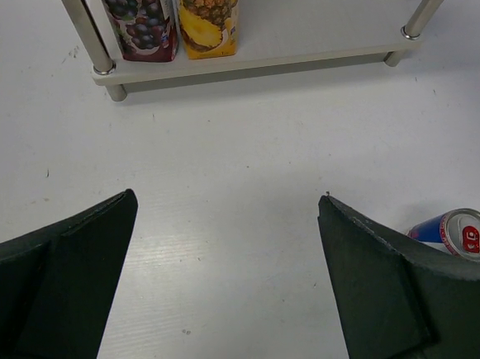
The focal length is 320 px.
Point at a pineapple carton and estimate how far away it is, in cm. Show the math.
Pixel: (208, 5)
Edges: (178, 11), (237, 11)
Apparent size = 237 - 178 = 59 px
Actual size ≈ 7.0 cm
Depth = focal length × actual size / apparent size = 320 × 7.0 / 59 = 38.0 cm
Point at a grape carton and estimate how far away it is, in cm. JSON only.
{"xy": [137, 12], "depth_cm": 35.9}
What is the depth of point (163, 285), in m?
0.392
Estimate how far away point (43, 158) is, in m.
0.449
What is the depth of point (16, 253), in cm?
7.7
